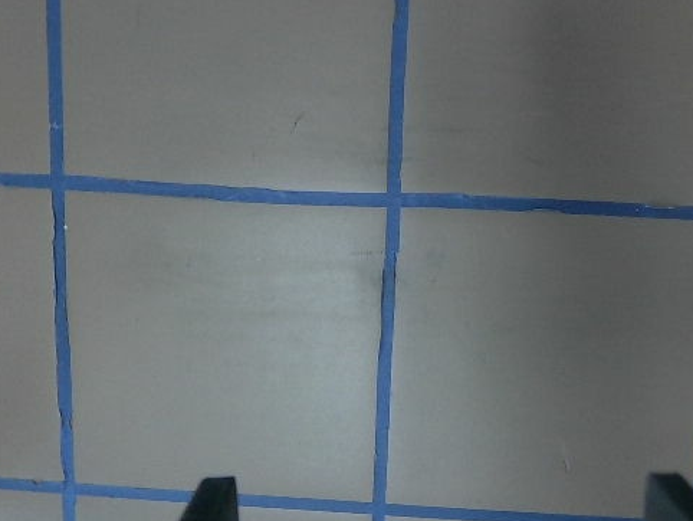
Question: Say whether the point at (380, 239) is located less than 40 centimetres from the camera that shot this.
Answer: No

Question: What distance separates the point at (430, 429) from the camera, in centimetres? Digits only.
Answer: 49.7

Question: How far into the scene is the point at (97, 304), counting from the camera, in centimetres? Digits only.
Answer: 50.3

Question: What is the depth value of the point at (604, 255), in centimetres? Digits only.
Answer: 46.1

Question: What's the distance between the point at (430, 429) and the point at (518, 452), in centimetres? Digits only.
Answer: 6.8

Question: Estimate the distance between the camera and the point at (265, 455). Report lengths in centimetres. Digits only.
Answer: 51.2

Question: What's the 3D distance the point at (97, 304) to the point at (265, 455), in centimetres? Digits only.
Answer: 16.8

